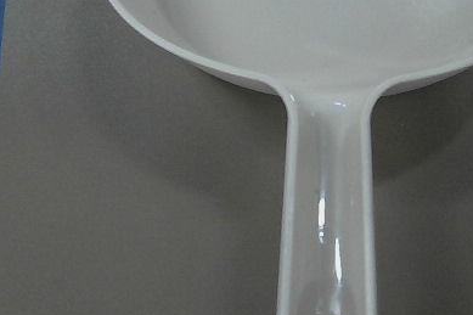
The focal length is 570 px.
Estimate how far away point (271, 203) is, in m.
0.261
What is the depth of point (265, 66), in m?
0.275
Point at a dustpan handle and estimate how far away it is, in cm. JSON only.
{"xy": [327, 245], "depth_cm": 19.7}
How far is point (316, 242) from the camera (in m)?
0.197
